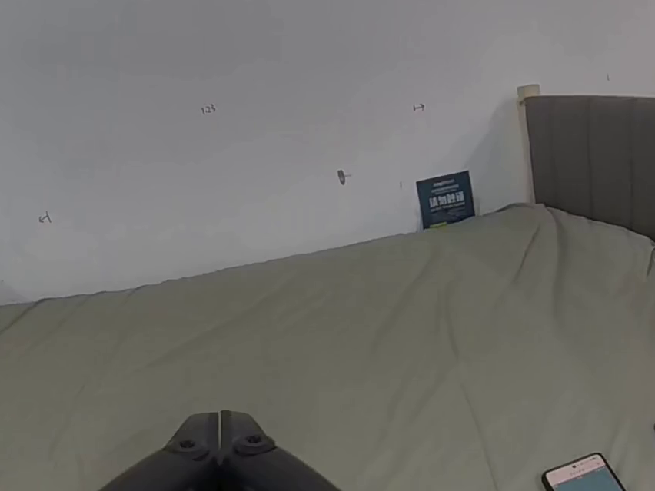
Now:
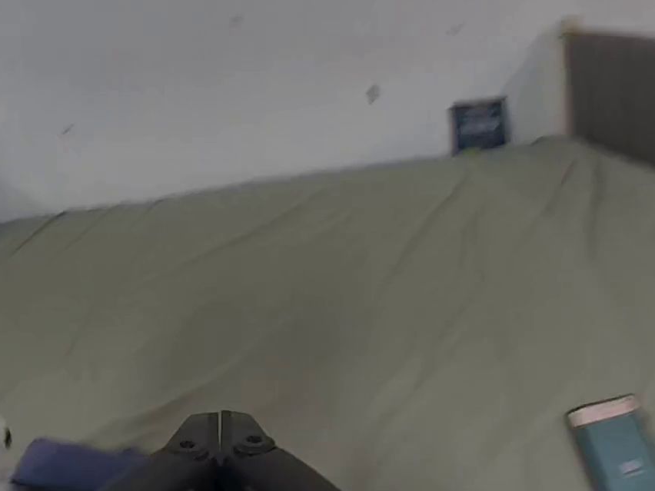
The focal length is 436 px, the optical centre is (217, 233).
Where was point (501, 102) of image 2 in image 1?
[465, 175]
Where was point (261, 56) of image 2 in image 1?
[232, 145]
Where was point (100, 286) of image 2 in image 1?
[80, 377]
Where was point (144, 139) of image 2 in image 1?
[120, 228]
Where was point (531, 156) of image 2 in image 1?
[498, 224]
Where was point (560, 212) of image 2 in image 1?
[527, 279]
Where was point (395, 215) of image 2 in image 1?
[367, 296]
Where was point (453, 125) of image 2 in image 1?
[421, 201]
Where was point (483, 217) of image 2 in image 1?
[452, 292]
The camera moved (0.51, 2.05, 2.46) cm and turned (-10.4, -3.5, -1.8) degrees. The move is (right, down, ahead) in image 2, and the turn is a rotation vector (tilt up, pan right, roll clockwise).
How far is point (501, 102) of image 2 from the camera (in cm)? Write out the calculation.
Same point in image 1: (465, 175)
Lens distortion: too large to triangulate
Depth ≈ 105.1 cm
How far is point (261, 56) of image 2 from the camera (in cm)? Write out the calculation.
Same point in image 1: (232, 145)
Lens distortion: too large to triangulate
Depth ≈ 116.5 cm
